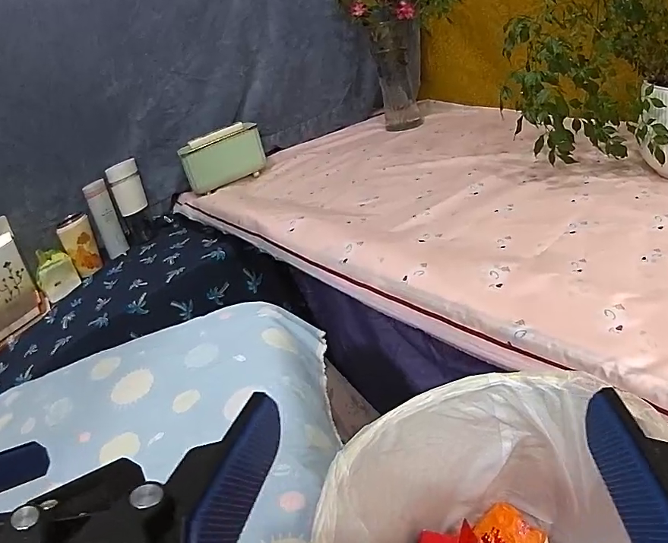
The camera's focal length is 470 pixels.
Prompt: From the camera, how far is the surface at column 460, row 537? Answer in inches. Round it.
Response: 14in

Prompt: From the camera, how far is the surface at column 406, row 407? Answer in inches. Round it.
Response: 14in

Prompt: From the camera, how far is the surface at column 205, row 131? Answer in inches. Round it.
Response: 45in

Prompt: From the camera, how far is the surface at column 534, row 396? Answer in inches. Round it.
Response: 13in

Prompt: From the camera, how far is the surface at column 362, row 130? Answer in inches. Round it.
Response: 48in

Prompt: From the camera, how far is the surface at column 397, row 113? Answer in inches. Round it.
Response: 45in

